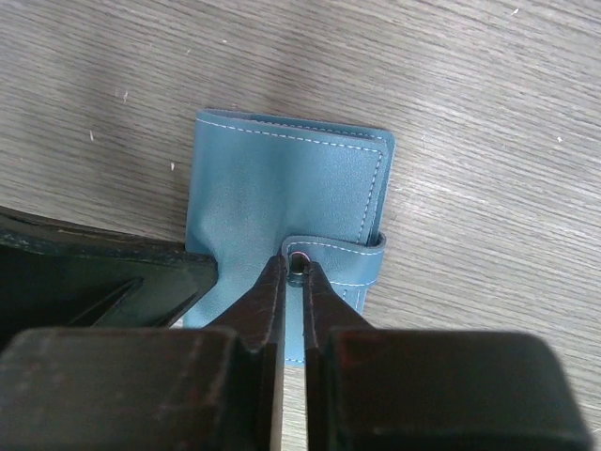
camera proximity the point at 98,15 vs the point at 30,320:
The point at 30,320.
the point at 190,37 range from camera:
138 mm.
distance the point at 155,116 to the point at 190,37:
33 mm.
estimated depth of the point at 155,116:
148 mm.
